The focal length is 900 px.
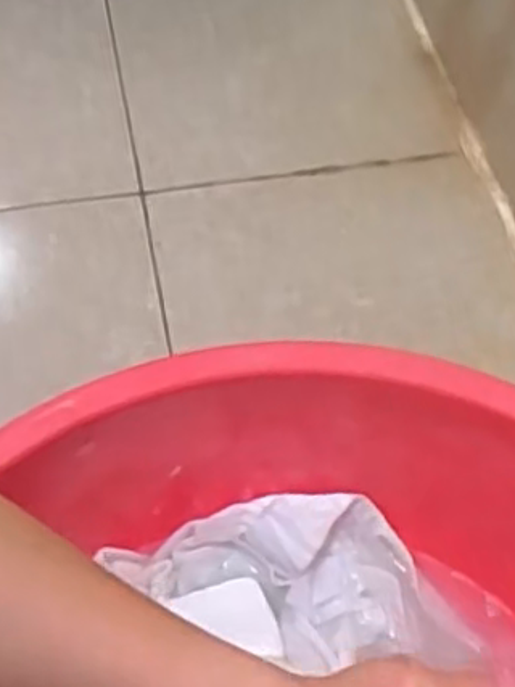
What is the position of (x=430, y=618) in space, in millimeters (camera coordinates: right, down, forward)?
(109, 173, 584)

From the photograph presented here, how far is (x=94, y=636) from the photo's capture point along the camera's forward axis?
14.27 inches

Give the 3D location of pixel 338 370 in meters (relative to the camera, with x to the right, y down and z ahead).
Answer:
(0.043, 0.014, 0.479)

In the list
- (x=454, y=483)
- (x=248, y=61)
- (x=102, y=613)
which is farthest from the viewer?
(x=248, y=61)

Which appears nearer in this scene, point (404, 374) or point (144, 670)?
point (144, 670)

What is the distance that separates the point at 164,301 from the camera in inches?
28.95

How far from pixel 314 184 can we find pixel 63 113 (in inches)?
9.90

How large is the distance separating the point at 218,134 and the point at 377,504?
0.407 m

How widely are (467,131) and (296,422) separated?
45.5cm

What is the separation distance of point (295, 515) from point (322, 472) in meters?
0.033

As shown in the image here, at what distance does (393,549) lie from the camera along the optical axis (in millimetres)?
589

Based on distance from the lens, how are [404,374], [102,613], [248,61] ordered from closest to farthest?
[102,613] → [404,374] → [248,61]

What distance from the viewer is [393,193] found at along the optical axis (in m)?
0.807

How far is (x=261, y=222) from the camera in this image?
30.00 inches

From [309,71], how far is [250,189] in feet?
0.616

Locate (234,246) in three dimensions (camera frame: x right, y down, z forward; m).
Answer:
(-0.020, -0.082, 0.752)

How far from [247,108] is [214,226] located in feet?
0.534

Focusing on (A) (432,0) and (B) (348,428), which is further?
(A) (432,0)

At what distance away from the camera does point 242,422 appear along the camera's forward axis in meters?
0.512

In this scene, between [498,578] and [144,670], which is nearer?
[144,670]

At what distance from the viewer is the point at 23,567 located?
358mm

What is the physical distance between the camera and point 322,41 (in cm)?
93.2

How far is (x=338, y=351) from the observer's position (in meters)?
0.483
